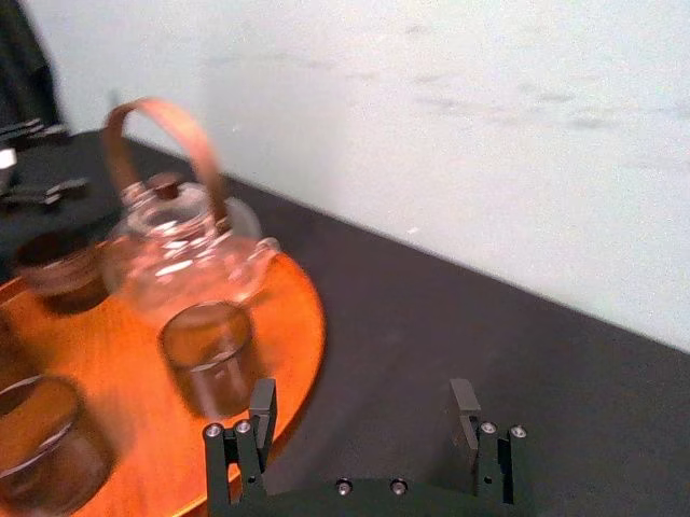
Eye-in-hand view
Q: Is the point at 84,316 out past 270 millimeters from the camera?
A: yes
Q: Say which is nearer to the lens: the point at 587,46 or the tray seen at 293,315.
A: the point at 587,46
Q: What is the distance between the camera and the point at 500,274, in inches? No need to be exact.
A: 17 inches
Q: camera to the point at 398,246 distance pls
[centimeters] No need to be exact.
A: 49 centimeters
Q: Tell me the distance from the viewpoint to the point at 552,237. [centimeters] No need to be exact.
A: 38 centimeters
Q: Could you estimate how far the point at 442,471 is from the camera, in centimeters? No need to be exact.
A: 28 centimeters
